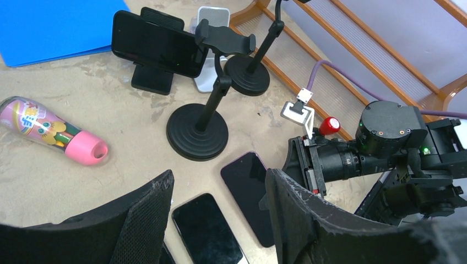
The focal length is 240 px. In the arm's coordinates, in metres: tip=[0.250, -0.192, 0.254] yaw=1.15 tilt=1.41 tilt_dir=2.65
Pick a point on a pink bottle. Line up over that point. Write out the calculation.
Pink bottle: at (26, 117)
Where the gripper would land: (171, 235)
Error right in the picture ≈ -0.206 m
Error up in the picture ≈ 0.119 m
Picture right, in the arm's axes = (cos(yaw), sin(yaw)) = (cos(1.15), sin(1.15)) = (0.408, 0.913)
Picture up, in the arm's axes = (-sin(yaw), cos(yaw)) = (-0.913, 0.408)
Move = error right × picture right + error up × picture up = -0.206 × (0.408, 0.913) + 0.119 × (-0.913, 0.408) = (-0.193, -0.140) m
Target = tip + move = (0.250, -0.192) + (-0.193, -0.140) = (0.057, -0.332) m
Distance to move = √((-0.193)² + (-0.140)²) = 0.238 m
Lined up before moving (within 0.02 m)? 0.238 ≥ 0.02, so no
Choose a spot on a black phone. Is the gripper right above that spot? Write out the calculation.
Black phone: at (211, 244)
Where the gripper would land: (171, 235)
Error right in the picture ≈ 0.059 m
Error up in the picture ≈ -0.010 m
Picture right, in the arm's axes = (cos(yaw), sin(yaw)) = (cos(1.15), sin(1.15)) = (0.408, 0.913)
Picture up, in the arm's axes = (-sin(yaw), cos(yaw)) = (-0.913, 0.408)
Move = error right × picture right + error up × picture up = 0.059 × (0.408, 0.913) + (-0.010) × (-0.913, 0.408) = (0.033, 0.050) m
Target = tip + move = (0.250, -0.192) + (0.033, 0.050) = (0.283, -0.142) m
Distance to move = √(0.033² + 0.050²) = 0.060 m
Lined up (within 0.02 m)? 0.060 ≥ 0.02, so no
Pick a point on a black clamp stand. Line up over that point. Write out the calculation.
Black clamp stand: at (196, 126)
Where the gripper would land: (171, 235)
Error right in the picture ≈ 0.015 m
Error up in the picture ≈ 0.173 m
Picture right, in the arm's axes = (cos(yaw), sin(yaw)) = (cos(1.15), sin(1.15)) = (0.408, 0.913)
Picture up, in the arm's axes = (-sin(yaw), cos(yaw)) = (-0.913, 0.408)
Move = error right × picture right + error up × picture up = 0.015 × (0.408, 0.913) + 0.173 × (-0.913, 0.408) = (-0.152, 0.084) m
Target = tip + move = (0.250, -0.192) + (-0.152, 0.084) = (0.098, -0.108) m
Distance to move = √((-0.152)² + 0.084²) = 0.174 m
Lined up before moving (within 0.02 m)? 0.174 ≥ 0.02, so no
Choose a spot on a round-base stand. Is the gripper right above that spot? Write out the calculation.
Round-base stand: at (198, 145)
Where the gripper would land: (171, 235)
Error right in the picture ≈ 0.024 m
Error up in the picture ≈ 0.143 m
Picture right, in the arm's axes = (cos(yaw), sin(yaw)) = (cos(1.15), sin(1.15)) = (0.408, 0.913)
Picture up, in the arm's axes = (-sin(yaw), cos(yaw)) = (-0.913, 0.408)
Move = error right × picture right + error up × picture up = 0.024 × (0.408, 0.913) + 0.143 × (-0.913, 0.408) = (-0.121, 0.080) m
Target = tip + move = (0.250, -0.192) + (-0.121, 0.080) = (0.129, -0.112) m
Distance to move = √((-0.121)² + 0.080²) = 0.145 m
Lined up (within 0.02 m)? 0.145 ≥ 0.02, so no
